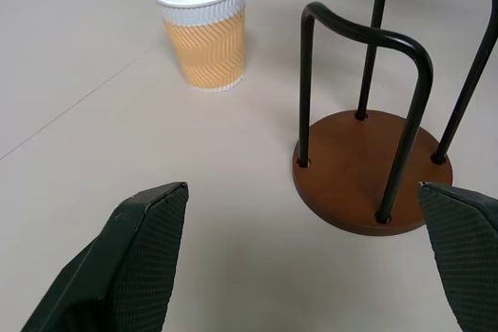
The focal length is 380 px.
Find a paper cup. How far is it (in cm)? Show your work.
Location: (206, 33)
Edges: (165, 26), (243, 26)
Apparent size = 243 - 165 = 78 px
Physical size ~ 6.0 cm
Depth = focal length * physical size / apparent size = 380 * 6.0 / 78 = 29.2 cm
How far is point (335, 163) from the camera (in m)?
0.252
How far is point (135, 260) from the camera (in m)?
0.068
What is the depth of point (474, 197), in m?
0.083
